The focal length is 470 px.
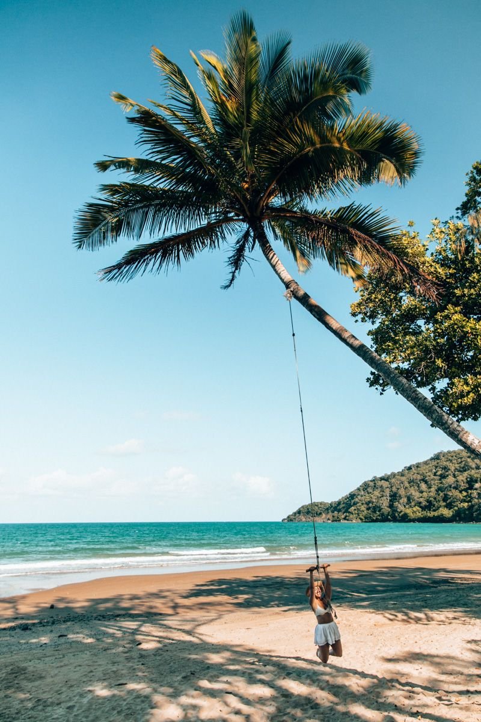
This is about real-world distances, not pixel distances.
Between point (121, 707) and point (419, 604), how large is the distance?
6809 mm

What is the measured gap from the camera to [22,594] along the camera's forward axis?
48.8 feet

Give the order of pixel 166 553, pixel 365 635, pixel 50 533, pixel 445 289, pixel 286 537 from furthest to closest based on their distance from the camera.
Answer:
pixel 50 533
pixel 286 537
pixel 166 553
pixel 445 289
pixel 365 635

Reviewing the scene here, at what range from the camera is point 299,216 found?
8.62 meters

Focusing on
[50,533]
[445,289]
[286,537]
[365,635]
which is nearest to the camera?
[365,635]

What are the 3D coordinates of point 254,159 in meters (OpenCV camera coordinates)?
(0.25, -3.57, 8.23)

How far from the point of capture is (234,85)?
25.9ft

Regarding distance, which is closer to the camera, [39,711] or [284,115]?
[39,711]

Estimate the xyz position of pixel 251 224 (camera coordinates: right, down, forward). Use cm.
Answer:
(19, -251, 859)

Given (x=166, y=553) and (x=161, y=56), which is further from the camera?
(x=166, y=553)

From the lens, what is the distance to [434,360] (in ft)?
37.8

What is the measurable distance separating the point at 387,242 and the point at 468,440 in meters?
3.79

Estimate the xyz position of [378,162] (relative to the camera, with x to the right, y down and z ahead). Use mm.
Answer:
(2374, -3408, 8008)

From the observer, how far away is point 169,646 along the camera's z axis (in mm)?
7430

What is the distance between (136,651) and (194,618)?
3195mm

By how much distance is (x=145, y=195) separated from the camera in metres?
8.25

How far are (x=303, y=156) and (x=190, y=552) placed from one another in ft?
96.1

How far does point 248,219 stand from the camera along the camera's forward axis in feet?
28.2

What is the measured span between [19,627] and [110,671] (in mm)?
5252

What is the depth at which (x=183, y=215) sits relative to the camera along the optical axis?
8.59 metres

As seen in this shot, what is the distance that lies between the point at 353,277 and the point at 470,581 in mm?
10437

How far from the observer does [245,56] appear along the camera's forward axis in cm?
757

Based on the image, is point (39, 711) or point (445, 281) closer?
point (39, 711)
